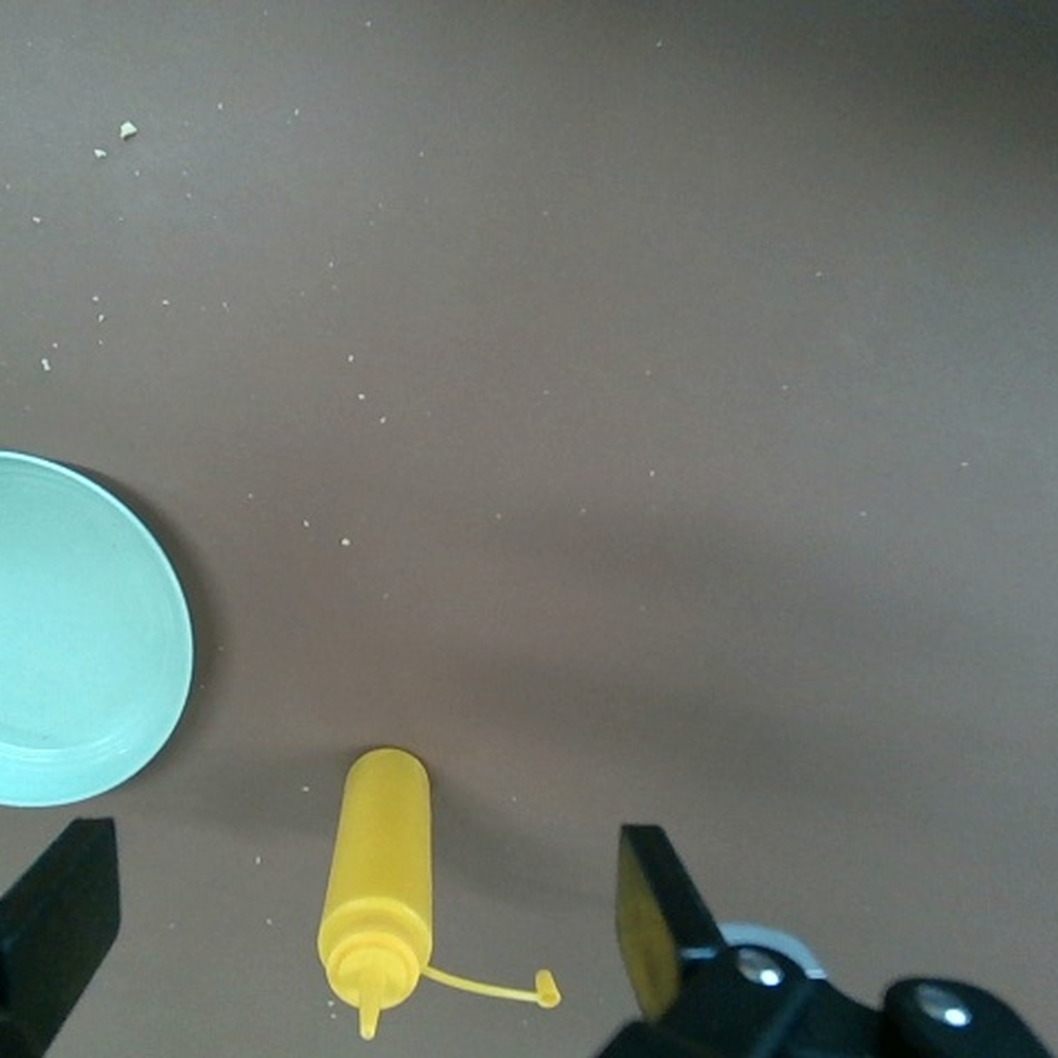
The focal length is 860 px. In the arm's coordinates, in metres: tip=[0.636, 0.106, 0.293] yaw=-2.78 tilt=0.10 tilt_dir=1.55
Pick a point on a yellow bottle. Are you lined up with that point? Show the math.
Yellow bottle: at (375, 926)
Spot straight below the gripper: (427, 532)
Offset right in the picture ≈ -0.018 m
Offset up in the picture ≈ -0.136 m
Picture right, in the arm's axes = (cos(yaw), sin(yaw)) = (cos(-2.78), sin(-2.78)) = (-0.935, -0.354)
Picture up, in the arm's axes = (-sin(yaw), cos(yaw)) = (0.354, -0.935)
Move = offset right × picture right + offset up × picture up = -0.018 × (-0.935, -0.354) + (-0.136) × (0.354, -0.935) = (-0.031, 0.134) m
New position = tip + move = (0.636, 0.106) + (-0.031, 0.134) = (0.605, 0.240) m
Distance to move = √((-0.031)² + 0.134²) = 0.138 m
Lined up (within 0.02 m)? 0.138 ≥ 0.02, so no
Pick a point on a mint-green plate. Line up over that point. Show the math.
Mint-green plate: at (9, 627)
Spot straight below the gripper: (427, 532)
Offset right in the picture ≈ -0.231 m
Offset up in the picture ≈ -0.053 m
Picture right, in the arm's axes = (cos(yaw), sin(yaw)) = (cos(-2.78), sin(-2.78)) = (-0.935, -0.354)
Picture up, in the arm's axes = (-sin(yaw), cos(yaw)) = (0.354, -0.935)
Move = offset right × picture right + offset up × picture up = -0.231 × (-0.935, -0.354) + (-0.053) × (0.354, -0.935) = (0.197, 0.131) m
New position = tip + move = (0.636, 0.106) + (0.197, 0.131) = (0.833, 0.237) m
Distance to move = √(0.197² + 0.131²) = 0.237 m
Lined up to begin with (within 0.02 m)? 0.237 ≥ 0.02, so no
